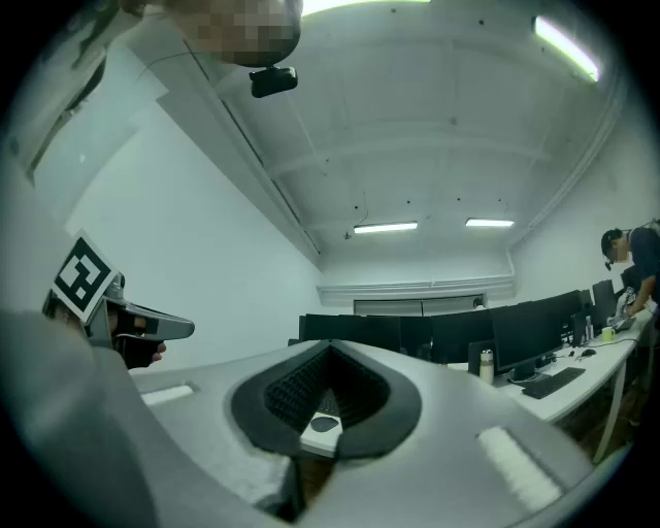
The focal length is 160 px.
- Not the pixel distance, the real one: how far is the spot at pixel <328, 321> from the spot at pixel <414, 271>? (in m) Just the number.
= 3.40
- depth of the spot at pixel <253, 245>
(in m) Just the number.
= 1.85
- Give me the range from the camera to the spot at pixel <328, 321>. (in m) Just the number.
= 0.85
